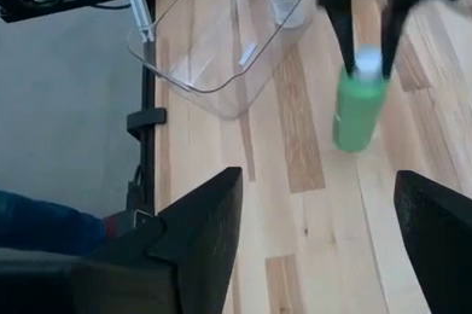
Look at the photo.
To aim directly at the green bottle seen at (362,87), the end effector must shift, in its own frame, down.
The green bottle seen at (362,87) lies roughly 10.5 in from the fingertips.
